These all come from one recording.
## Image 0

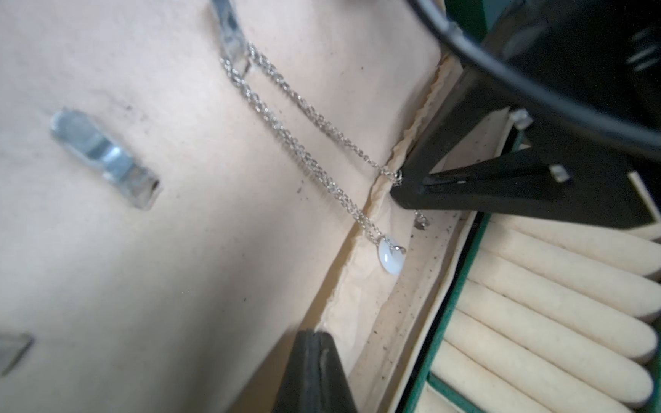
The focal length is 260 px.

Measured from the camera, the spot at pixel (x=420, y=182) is 11.4 centimeters away.
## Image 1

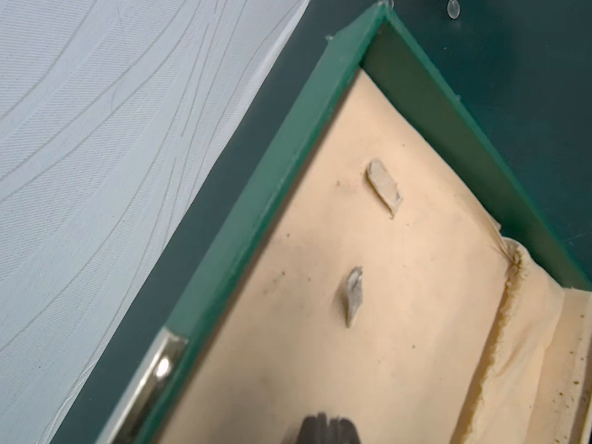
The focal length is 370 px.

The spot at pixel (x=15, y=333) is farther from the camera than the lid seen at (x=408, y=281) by 27.3 centimeters.
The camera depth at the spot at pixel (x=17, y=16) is 39.7 centimeters.
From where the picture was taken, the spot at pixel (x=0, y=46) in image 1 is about 38.8 centimeters away.
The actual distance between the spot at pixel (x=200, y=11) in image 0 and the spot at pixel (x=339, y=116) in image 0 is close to 5.2 centimeters.
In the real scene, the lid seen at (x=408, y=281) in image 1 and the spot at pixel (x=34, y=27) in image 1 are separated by 46.0 centimeters, point to point.
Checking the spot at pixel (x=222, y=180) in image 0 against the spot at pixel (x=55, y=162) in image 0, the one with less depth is the spot at pixel (x=55, y=162) in image 0.
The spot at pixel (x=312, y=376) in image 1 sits 10.2 centimeters from the camera.
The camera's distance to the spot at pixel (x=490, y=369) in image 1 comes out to 14.0 centimeters.
